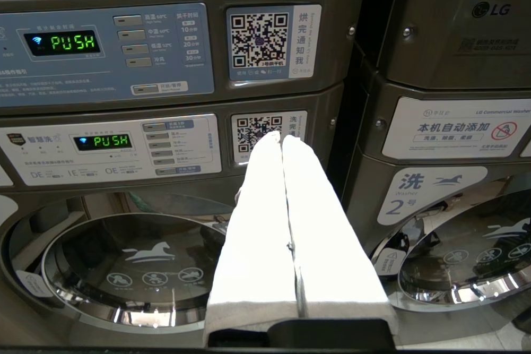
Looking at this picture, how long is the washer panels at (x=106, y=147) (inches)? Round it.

I'd put the washer panels at (x=106, y=147) at 11 in.

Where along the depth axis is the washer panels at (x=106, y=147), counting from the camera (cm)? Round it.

The camera is 47 cm from the washer panels at (x=106, y=147).

